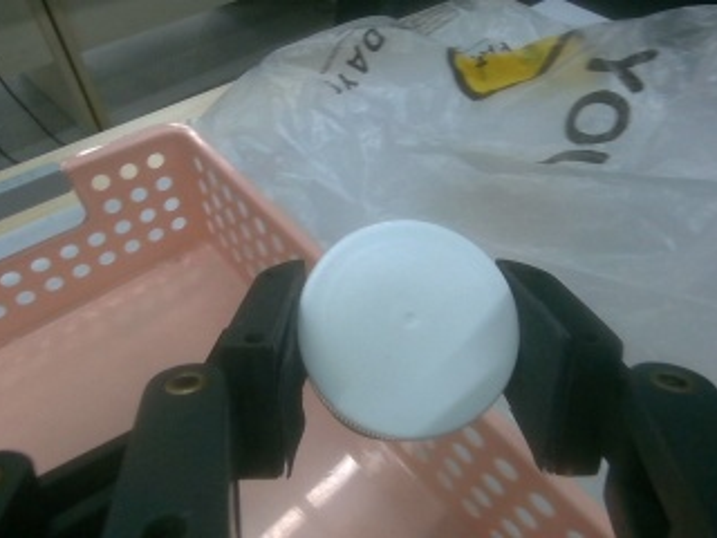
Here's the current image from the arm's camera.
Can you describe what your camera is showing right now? Your black gripper holds an object with a round white top above a pink perforated basket, with a printed translucent plastic bag behind it.
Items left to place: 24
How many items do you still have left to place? There are 24 items left to place.
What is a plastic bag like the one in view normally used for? Carrying or holding items
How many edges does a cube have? A cube has 12 edges.
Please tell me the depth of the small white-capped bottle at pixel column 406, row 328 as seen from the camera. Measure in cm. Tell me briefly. I'd say 7.4 cm.
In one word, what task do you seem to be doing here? Sorting
